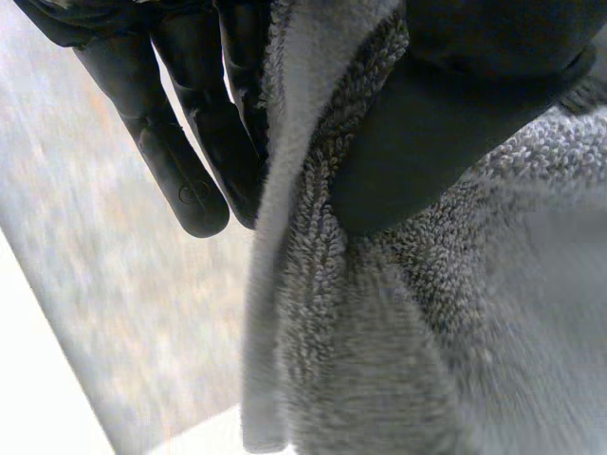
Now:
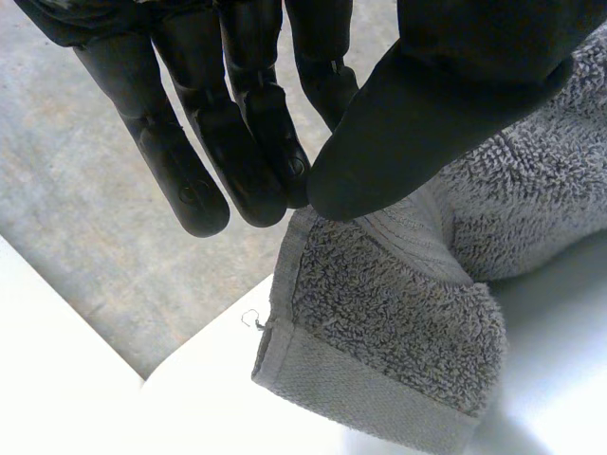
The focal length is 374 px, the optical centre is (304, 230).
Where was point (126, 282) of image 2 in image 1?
[137, 376]
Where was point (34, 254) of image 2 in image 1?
[64, 335]
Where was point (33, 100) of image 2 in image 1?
[105, 205]
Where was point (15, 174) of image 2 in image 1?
[70, 263]
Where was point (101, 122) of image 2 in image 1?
[154, 233]
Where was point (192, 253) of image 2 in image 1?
[202, 361]
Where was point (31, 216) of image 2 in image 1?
[72, 301]
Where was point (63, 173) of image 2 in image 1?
[110, 270]
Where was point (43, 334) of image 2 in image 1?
[53, 424]
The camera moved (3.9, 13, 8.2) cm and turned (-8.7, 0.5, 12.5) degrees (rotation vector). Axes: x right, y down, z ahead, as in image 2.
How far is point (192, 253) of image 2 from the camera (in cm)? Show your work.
Match in image 1: (202, 361)
Lens distortion: small
Corrected for the turn = (202, 361) rotated by (8.7, -0.5, -12.5) degrees = (227, 319)
Parallax in y = 319 - 253 = 66 px
Pixels from centre = 319 - 230 = 89 px
Depth = (focal length · move down - pixels from centre · move ahead) / parallax = (374 · 13 - 89 · 8.2) / 66 = (4862 - 729.8) / 66 = 4132.2 / 66 = 62.6 cm
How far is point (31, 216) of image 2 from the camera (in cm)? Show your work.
Match in image 1: (72, 301)
Lens distortion: small
Corrected for the turn = (72, 301) rotated by (8.7, -0.5, -12.5) degrees = (88, 292)
Parallax in y = 292 - 216 = 76 px
Pixels from centre = 292 - 230 = 62 px
Depth = (focal length · move down - pixels from centre · move ahead) / parallax = (374 · 13 - 62 · 8.2) / 76 = (4862 - 508.4) / 76 = 4353.6 / 76 = 57.3 cm
